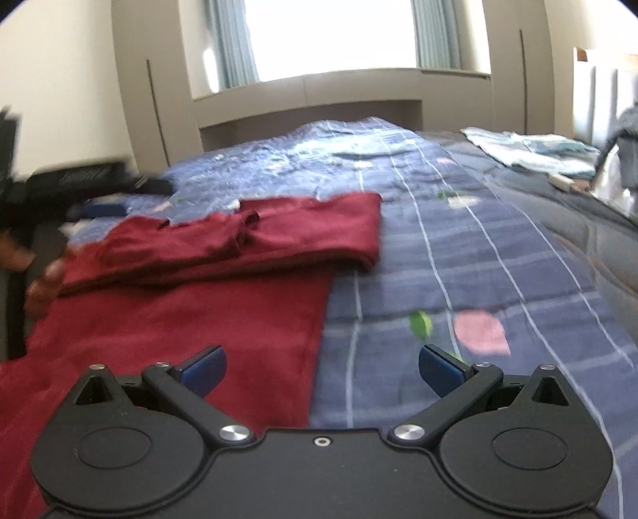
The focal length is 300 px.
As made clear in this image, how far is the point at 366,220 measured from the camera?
290 millimetres

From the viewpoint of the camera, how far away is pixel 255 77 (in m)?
1.761

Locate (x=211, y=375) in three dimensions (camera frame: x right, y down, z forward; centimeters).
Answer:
(-4.6, 4.2, 11.3)

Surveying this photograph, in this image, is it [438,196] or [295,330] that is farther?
[438,196]

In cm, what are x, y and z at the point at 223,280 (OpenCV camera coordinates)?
(-9.1, 0.5, 26.3)

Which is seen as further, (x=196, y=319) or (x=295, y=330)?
(x=196, y=319)

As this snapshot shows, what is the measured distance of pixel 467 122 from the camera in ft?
4.924

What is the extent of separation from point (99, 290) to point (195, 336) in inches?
8.00

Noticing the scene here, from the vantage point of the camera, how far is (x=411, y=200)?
386 mm

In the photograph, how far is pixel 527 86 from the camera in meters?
1.284

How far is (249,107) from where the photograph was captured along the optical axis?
5.039 feet

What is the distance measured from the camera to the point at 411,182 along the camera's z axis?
0.444 metres

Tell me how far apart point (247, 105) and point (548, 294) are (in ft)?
5.896

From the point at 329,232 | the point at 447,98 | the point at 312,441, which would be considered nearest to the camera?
the point at 312,441

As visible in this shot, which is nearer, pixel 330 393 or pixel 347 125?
pixel 330 393

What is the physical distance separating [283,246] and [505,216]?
258 millimetres

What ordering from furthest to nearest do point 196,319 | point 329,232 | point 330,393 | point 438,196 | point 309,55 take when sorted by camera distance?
point 309,55
point 438,196
point 329,232
point 196,319
point 330,393

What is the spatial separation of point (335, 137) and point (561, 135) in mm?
1695

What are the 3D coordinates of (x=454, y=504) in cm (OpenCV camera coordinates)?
(2.2, 3.8, 3.5)

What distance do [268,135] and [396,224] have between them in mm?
1837

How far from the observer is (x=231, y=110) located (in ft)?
5.061

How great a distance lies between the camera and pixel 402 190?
0.419 meters

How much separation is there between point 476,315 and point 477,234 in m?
0.125
